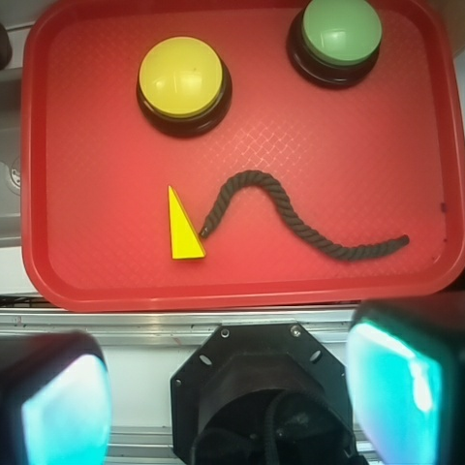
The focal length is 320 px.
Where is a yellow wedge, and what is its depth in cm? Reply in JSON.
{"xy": [183, 228], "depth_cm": 26.9}
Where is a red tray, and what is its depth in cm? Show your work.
Location: (111, 281)
Edges: (21, 156), (464, 156)
Size in the image = 464 − 21 = 443 px
Physical size ≈ 41.4 cm
Depth = focal length × physical size ÷ size in the image = 320 × 41.4 ÷ 443 = 29.9 cm
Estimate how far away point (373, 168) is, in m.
0.297
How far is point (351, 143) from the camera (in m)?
0.298
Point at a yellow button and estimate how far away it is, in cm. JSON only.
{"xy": [183, 80], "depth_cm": 26.5}
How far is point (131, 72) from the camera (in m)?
0.302
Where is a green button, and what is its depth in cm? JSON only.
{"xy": [336, 38], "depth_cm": 27.1}
